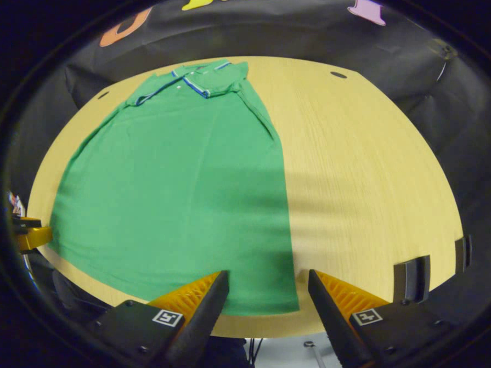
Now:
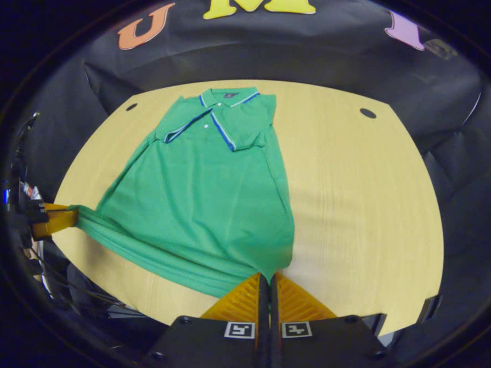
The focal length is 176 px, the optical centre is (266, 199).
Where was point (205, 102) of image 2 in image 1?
[177, 74]
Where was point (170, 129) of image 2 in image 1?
[141, 95]
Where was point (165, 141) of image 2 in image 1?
[136, 105]
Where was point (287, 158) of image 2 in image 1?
[264, 99]
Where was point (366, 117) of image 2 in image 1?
[338, 77]
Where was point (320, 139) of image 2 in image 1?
[296, 87]
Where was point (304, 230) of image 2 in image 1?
[298, 154]
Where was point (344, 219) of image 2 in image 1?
[340, 145]
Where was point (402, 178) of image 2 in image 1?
[387, 120]
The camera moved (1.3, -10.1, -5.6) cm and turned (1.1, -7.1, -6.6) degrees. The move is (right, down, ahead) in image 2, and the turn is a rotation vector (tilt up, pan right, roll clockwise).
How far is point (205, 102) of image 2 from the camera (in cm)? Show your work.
Same point in image 1: (177, 74)
Lens distortion: too large to triangulate
Depth: about 40.2 cm
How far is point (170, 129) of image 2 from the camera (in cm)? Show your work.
Same point in image 1: (141, 95)
Lens distortion: too large to triangulate
Depth: about 34.5 cm
